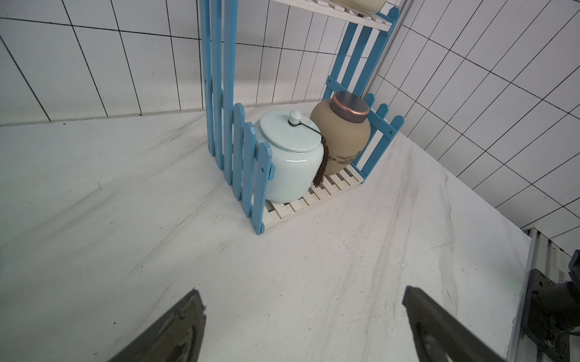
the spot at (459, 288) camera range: 38.0 cm.
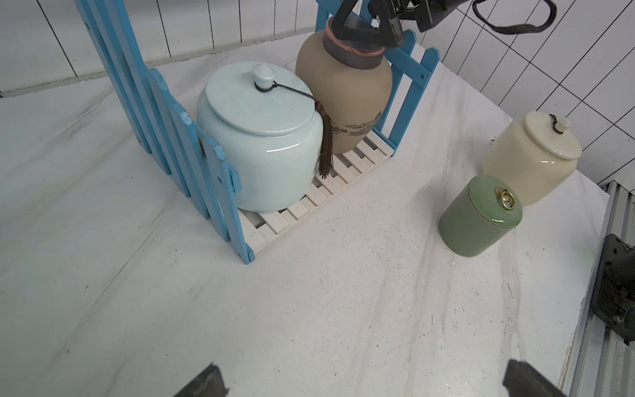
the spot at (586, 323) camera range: 35.0 cm.
